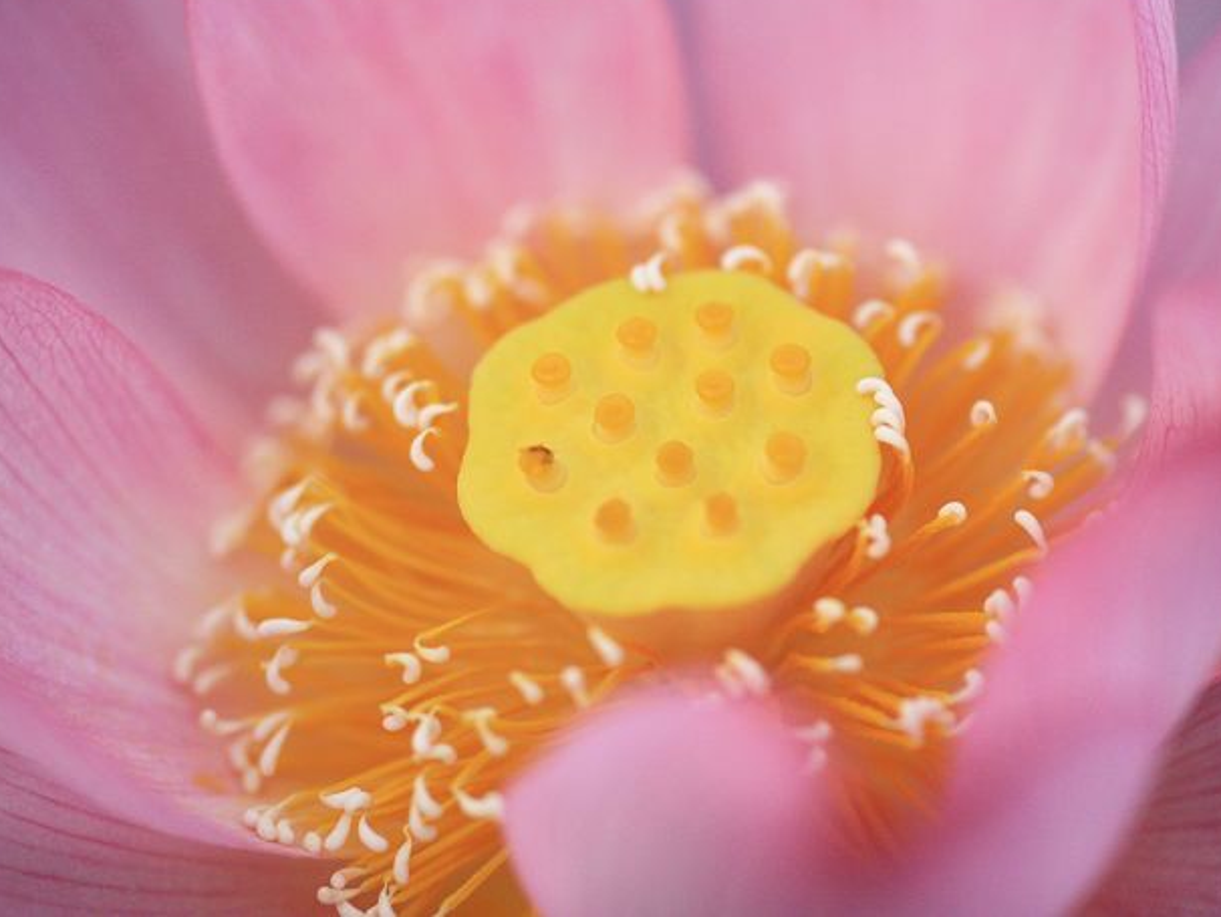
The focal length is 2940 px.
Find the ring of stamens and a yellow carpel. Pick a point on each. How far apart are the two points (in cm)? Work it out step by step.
Ring of stamens: at (498, 662), depth ~ 21.0 cm
Yellow carpel: at (684, 420), depth ~ 21.2 cm
Gap in the image plane ~ 2.2 cm
Depth gap = 21.2 - 21.0 = 0.2 cm
Distance = sqrt(gap in the image plane**2 + depth gap**2) = sqrt(2.2**2 + 0.2**2) = 2.2 cm
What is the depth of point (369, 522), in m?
0.216
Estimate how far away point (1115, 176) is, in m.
0.218
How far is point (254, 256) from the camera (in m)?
0.232
